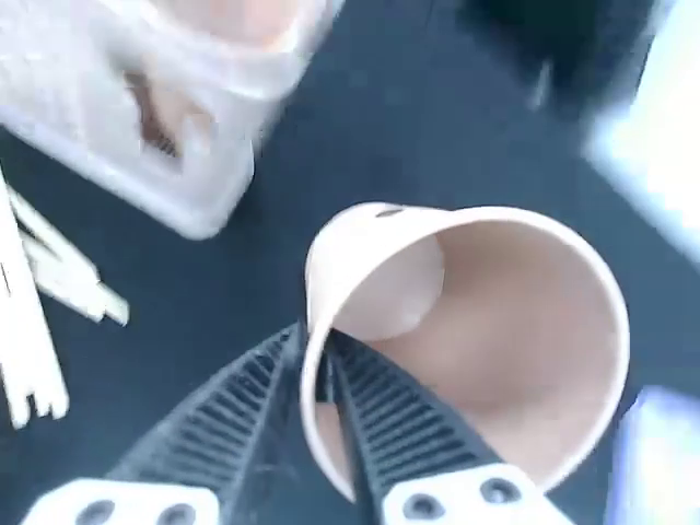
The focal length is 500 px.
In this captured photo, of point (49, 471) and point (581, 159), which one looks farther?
point (581, 159)

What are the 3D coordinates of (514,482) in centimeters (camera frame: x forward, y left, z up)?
(7.7, -2.6, -3.5)

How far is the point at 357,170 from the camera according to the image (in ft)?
1.17

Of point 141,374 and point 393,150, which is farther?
point 393,150

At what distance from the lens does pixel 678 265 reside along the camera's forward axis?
45.6 cm

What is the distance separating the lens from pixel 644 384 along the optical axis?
40.6cm

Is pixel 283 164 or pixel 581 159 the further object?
pixel 581 159

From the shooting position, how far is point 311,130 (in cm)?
34.8

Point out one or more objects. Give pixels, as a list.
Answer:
- paper cup [491, 327]

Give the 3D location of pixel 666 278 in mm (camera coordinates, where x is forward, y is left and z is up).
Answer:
(447, -289, -21)

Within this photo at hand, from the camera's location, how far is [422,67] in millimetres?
395

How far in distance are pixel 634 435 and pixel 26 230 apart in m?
0.44

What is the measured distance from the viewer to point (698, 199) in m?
0.55

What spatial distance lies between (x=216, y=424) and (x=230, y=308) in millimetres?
215

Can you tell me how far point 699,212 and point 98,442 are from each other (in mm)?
604

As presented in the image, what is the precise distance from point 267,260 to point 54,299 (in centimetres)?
11.9

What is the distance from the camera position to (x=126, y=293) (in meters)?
0.28

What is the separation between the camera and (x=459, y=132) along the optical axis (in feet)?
1.30
